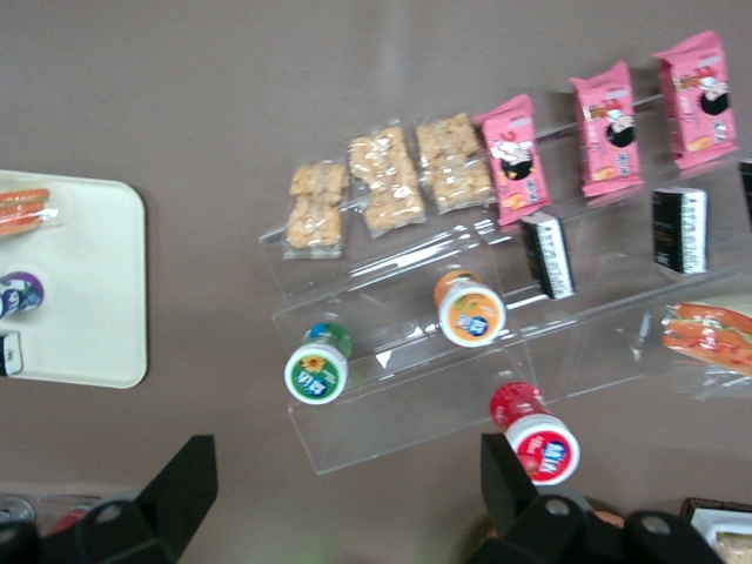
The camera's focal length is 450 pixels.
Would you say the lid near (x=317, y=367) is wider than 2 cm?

yes

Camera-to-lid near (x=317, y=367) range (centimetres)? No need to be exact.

approx. 41 cm

